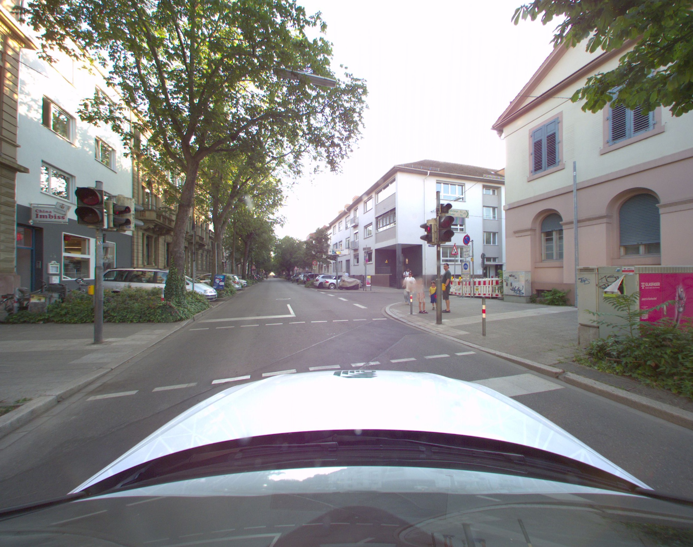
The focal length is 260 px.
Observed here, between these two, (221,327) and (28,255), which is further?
(28,255)

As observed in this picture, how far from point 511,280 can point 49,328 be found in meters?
15.9

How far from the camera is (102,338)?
220 inches

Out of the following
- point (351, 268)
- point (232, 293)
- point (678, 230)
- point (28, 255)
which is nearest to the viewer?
point (678, 230)

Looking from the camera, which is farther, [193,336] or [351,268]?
[351,268]

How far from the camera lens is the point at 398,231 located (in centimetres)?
2324

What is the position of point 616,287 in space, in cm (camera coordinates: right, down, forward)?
(454, 26, 443)

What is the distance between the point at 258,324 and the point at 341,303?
211 inches

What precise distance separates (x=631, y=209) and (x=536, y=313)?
15.3ft

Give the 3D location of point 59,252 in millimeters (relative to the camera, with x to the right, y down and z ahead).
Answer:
(-13041, -843, 11580)

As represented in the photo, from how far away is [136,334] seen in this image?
6372 mm

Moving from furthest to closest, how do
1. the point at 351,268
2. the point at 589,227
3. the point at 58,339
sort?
1. the point at 351,268
2. the point at 589,227
3. the point at 58,339

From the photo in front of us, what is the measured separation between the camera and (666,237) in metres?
7.56

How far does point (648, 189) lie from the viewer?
8.03m

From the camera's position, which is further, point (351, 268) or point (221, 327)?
point (351, 268)

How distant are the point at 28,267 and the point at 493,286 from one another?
71.3 feet

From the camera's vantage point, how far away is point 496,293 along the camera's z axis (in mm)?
13596

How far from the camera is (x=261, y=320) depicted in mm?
8401

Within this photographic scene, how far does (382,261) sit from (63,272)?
2357 centimetres

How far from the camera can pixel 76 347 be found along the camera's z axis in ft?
16.9

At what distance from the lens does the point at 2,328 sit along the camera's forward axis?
635 centimetres

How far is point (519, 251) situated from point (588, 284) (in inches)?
317

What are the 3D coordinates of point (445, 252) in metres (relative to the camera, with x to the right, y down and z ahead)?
(10.29, -2.14, 28.52)
